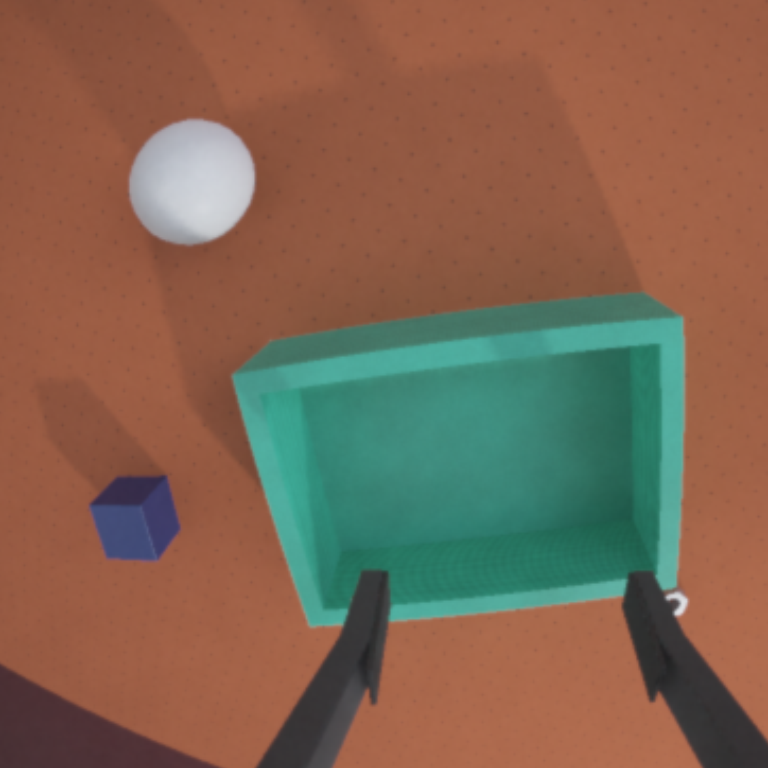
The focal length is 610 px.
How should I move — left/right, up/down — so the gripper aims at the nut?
Right 3.2 in / down 2.3 in
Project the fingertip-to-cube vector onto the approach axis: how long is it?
1.5 in
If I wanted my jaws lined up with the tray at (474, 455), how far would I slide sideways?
Left 0.4 in
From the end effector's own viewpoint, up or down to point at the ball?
Up
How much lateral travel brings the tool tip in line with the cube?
Left 5.4 in
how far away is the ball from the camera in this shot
5.7 in
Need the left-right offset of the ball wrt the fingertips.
Left 3.5 in
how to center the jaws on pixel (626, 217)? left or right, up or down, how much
Right 1.6 in / up 3.8 in
